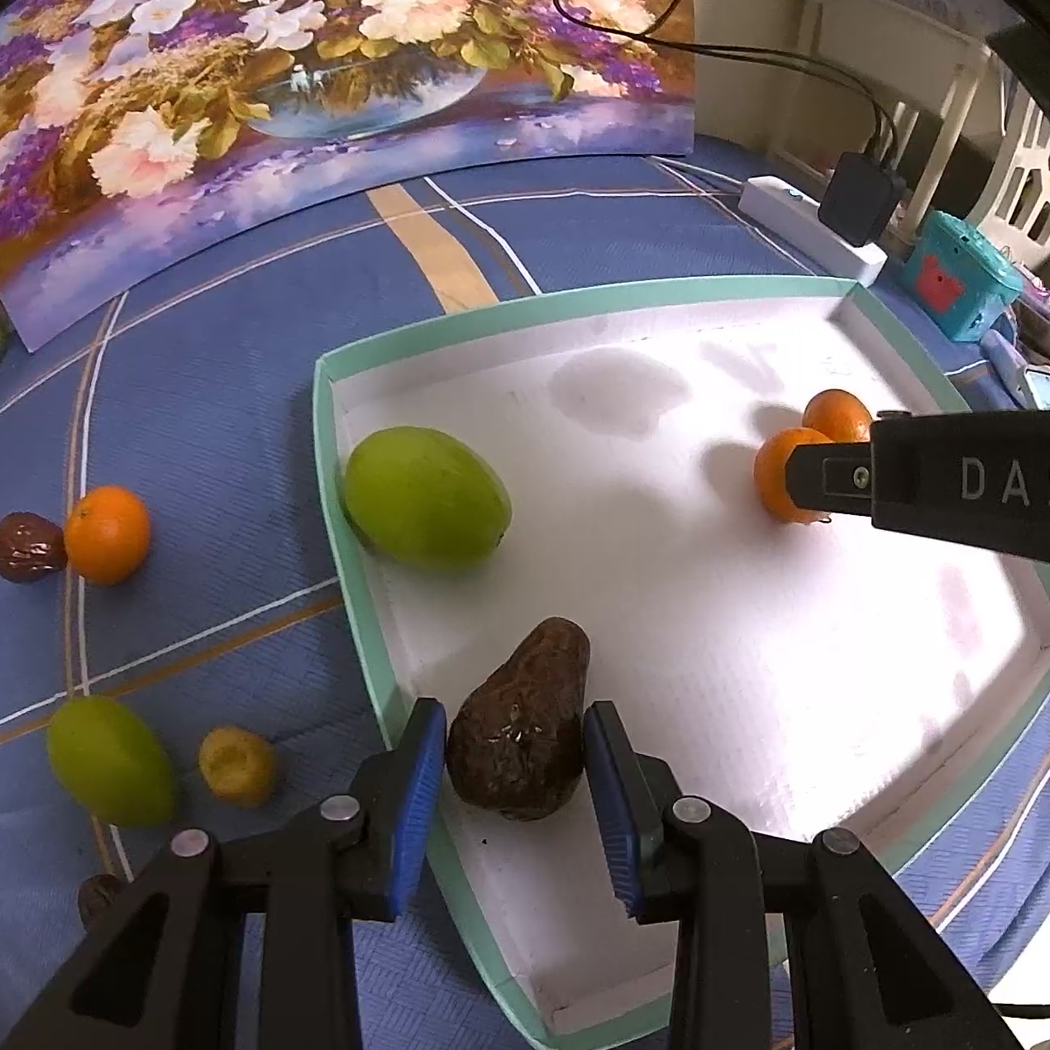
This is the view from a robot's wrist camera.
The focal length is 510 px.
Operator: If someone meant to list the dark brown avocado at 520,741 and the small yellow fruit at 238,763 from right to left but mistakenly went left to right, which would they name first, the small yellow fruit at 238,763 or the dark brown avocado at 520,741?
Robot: the small yellow fruit
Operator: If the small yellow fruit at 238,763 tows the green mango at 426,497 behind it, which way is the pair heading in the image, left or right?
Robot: left
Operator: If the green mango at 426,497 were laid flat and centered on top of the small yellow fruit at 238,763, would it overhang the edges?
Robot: yes
